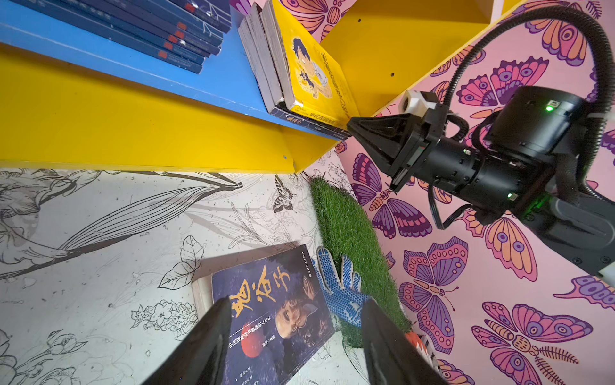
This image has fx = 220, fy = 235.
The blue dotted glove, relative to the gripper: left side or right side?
right
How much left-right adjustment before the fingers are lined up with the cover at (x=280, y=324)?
left 0.7 in
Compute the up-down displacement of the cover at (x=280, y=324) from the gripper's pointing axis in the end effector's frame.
down 8.1 in
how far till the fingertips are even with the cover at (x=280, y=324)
5.0 in
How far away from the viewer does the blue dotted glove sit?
15.6 in
